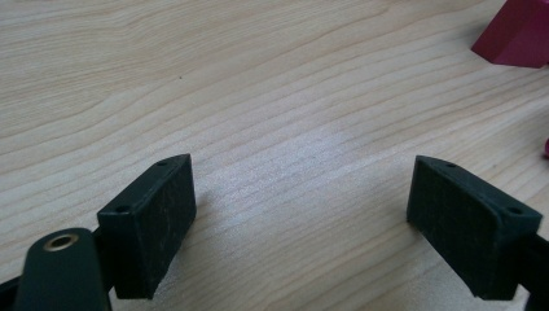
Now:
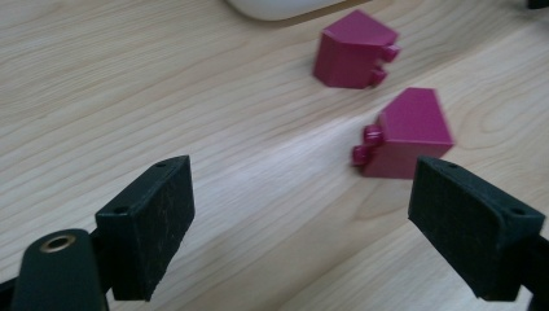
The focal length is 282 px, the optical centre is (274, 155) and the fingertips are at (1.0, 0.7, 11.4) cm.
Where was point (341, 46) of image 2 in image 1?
[530, 10]
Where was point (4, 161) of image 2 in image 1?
[147, 121]
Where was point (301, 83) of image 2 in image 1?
[459, 58]
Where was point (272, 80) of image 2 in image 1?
[424, 53]
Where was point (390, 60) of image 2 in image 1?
out of view
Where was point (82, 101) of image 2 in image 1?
[217, 63]
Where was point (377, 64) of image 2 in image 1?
out of view
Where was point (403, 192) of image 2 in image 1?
out of view
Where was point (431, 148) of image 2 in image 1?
out of view
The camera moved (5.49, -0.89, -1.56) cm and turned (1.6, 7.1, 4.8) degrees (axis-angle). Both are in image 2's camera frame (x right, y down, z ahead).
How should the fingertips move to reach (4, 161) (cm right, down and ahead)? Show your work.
In image 1: (147, 121)
Lens distortion: small
Without the rotation = (147, 121) rotated by (-1.6, -7.1, -4.8) degrees = (100, 140)
Disparity in x = 100 - 4 = 96 px
Pixels from centre = 100 - 274 = -174 px
Depth = (focal length * move right - pixels from centre * move ahead) / disparity = (282 * 5.49 - (-174) * (-1.56)) / 96 = (1548.18 - 271.44) / 96 = 1276.74 / 96 = 13.3 cm
Right of the camera ~ -12.9 cm
Down from the camera ~ 0.3 cm
From the fingertips = (right, down, depth) - fingertips = (-12.9, 0.3, 13.3) - (1.0, 0.7, 11.4) = (-13.9, -0.4, 1.9) cm
Between the fingers? no
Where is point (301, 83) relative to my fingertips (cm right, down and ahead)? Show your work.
In image 1: (459, 58)
Lens distortion: small
Without the rotation = (459, 58) rotated by (-1.6, -7.1, -4.8) degrees = (404, 60)
Disparity in x = 404 - 301 = 103 px
Pixels from centre = 404 - 274 = 130 px
Depth = (focal length * move right - pixels from centre * move ahead) / disparity = (282 * 5.49 - 130 * (-1.56)) / 103 = (1548.18 - (-202.8)) / 103 = 1750.98 / 103 = 17.0 cm
Right of the camera = (x - centre x) * depth / focal length = (301 - 274) * 17.0 / 282 = 1.6 cm
Down from the camera = (y - centre y) * depth / focal length = (83 - 155) * 17.0 / 282 = -4.3 cm
From the fingertips = (right, down, depth) - fingertips = (1.6, -4.3, 17.0) - (1.0, 0.7, 11.4) = (0.6, -5.0, 5.6) cm
Between the fingers? no
